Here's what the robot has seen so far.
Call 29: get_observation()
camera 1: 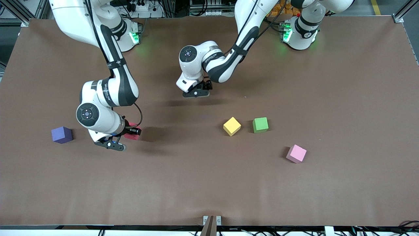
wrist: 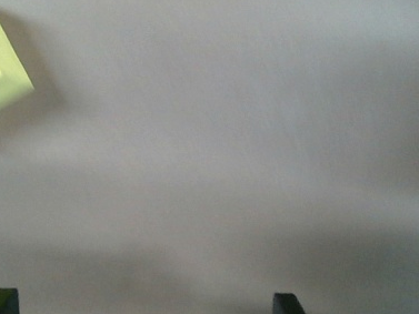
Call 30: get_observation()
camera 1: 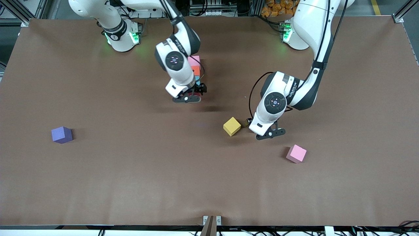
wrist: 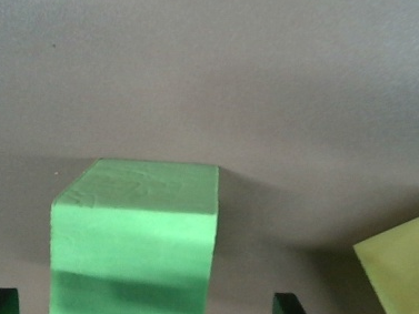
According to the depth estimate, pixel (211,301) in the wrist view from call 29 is 28 cm from the camera.
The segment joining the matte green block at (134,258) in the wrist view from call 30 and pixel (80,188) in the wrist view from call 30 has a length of 3 cm.
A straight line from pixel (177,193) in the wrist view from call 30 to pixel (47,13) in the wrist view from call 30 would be 10 cm long.
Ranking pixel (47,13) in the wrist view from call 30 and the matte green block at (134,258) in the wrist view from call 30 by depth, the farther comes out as pixel (47,13) in the wrist view from call 30.
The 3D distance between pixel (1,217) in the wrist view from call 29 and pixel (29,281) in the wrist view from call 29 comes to 4 cm.
